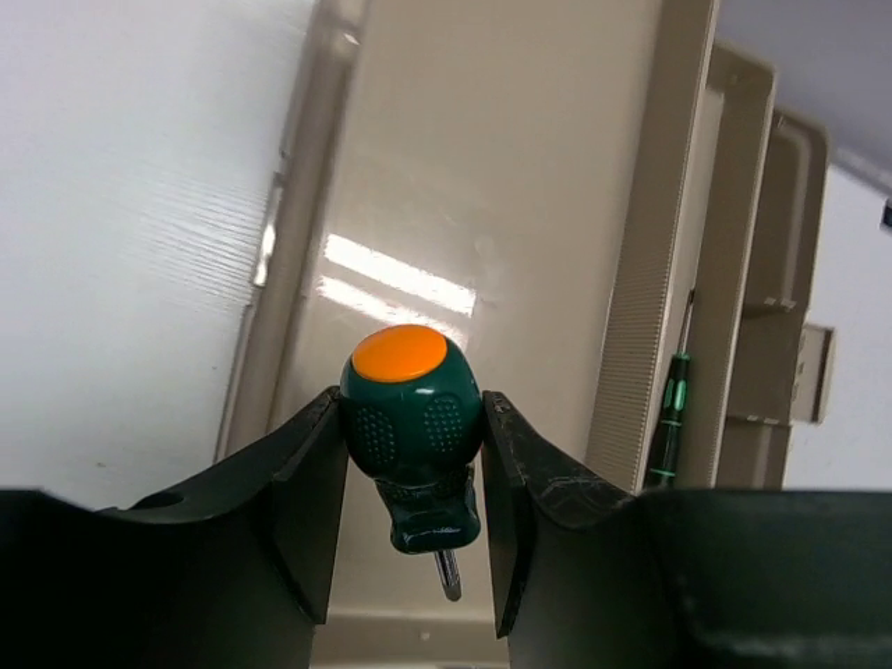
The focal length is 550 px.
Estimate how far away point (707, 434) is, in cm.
36.6
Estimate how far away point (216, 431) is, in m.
0.413
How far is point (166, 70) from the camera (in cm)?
40.1
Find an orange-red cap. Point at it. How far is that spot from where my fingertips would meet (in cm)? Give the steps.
Where the fingertips would meet: pixel (415, 401), depth ≈ 14.9 cm
Orange-red cap: pixel (400, 354), depth ≈ 13.2 cm
Ahead = object depth - fingertip depth = 13.2 - 14.9 = -1.7 cm
Right of the fingertips ≈ -0.3 cm
Down from the fingertips ≈ -1.3 cm
Total distance = √(ahead² + right² + down²) = √((-1.7)² + (-0.3)² + (-1.3)²) = 2.2 cm
